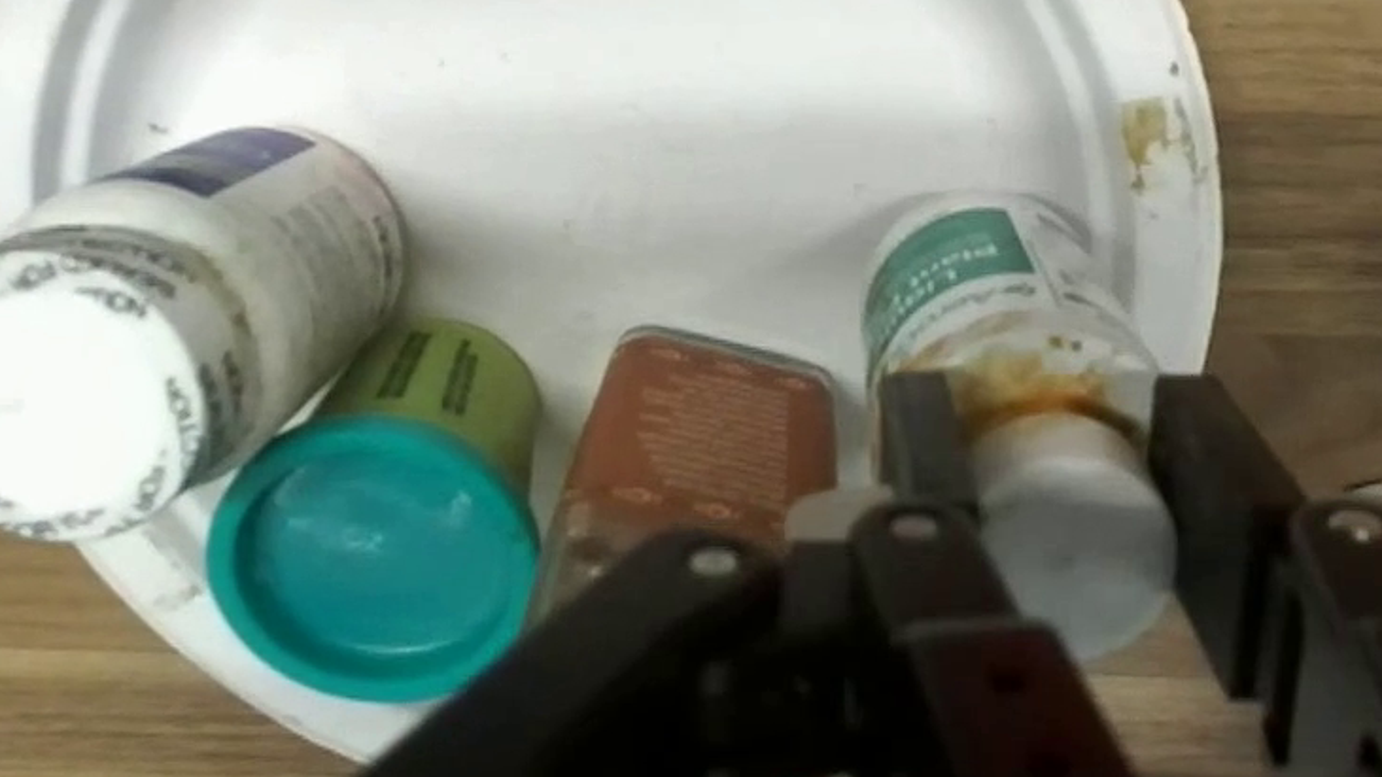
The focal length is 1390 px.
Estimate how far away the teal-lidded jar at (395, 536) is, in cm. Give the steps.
True size ≈ 6.1 cm
Opposite edges: (270, 662), (538, 394)
Size in pixels = sqrt((538 - 270)^2 + (662 - 394)^2) = 379 px
Distance from the camera = focal length * true size / size in pixels = 1390 * 6.1 / 379 = 22.4 cm
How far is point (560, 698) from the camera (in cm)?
10.1
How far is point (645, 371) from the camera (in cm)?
24.4
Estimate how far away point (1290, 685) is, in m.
0.128
